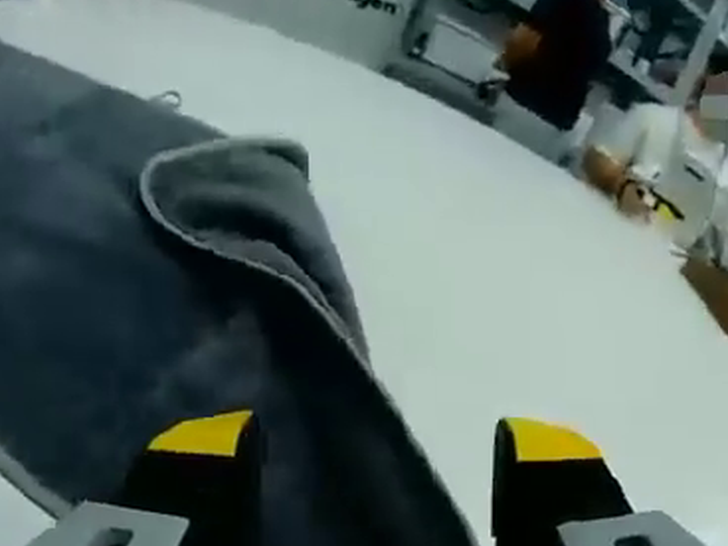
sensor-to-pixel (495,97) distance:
135.3 cm.
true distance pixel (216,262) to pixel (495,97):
140.0 cm.
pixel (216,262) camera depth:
22.4 cm.
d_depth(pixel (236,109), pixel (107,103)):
11.4 cm.
